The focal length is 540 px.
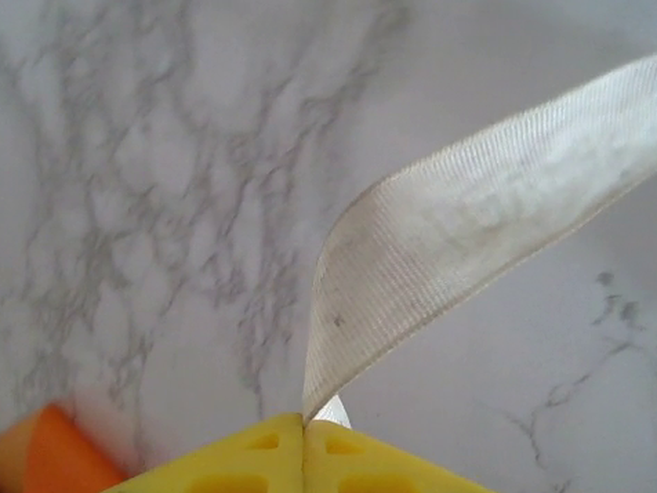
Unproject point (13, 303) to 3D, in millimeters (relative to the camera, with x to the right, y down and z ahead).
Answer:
(-169, 30, 281)

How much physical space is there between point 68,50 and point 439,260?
179mm

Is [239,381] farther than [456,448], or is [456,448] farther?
[239,381]

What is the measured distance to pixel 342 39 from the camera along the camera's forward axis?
15.9cm

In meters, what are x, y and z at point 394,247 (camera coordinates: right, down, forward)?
(0.013, 0.000, 0.111)

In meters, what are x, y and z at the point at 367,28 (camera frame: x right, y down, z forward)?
(0.011, -0.062, 0.155)

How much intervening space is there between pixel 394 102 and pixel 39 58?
15.6 centimetres

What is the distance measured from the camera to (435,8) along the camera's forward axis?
0.146m

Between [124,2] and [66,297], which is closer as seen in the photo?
[124,2]

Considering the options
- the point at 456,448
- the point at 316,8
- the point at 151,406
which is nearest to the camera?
the point at 316,8

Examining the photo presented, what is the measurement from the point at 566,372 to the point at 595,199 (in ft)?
0.184

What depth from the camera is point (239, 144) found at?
18.6 centimetres

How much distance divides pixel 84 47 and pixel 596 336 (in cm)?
20.4

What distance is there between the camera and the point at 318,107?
169 mm

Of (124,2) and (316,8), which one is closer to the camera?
(316,8)

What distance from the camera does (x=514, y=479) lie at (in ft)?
0.582

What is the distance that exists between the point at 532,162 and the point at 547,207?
11 mm

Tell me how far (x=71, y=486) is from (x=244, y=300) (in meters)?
0.147

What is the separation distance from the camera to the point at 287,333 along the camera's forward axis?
202 mm

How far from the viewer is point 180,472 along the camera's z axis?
0.070 metres

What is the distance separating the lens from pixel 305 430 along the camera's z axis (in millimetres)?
84

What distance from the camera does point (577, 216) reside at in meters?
0.129

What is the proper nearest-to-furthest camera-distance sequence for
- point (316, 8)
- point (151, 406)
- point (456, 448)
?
point (316, 8)
point (456, 448)
point (151, 406)
